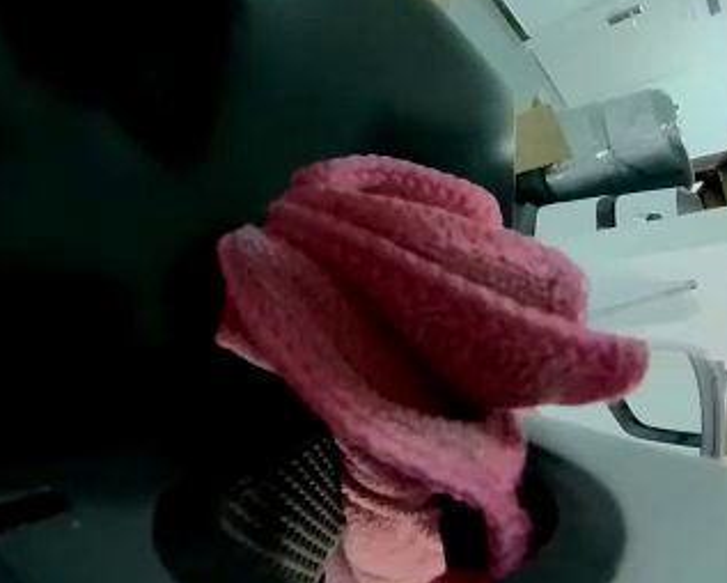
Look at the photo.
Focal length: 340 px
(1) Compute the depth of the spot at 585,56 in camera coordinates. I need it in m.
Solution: About 2.546m.
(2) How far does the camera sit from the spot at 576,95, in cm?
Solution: It's roughly 301.9cm from the lens.
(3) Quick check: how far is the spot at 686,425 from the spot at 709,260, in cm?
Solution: Roughly 44.2cm.
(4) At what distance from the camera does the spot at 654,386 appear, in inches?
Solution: It's roughly 32.5in from the lens.
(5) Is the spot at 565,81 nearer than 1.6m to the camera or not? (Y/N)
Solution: N
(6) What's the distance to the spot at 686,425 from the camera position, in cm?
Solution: Approximately 70.1cm.
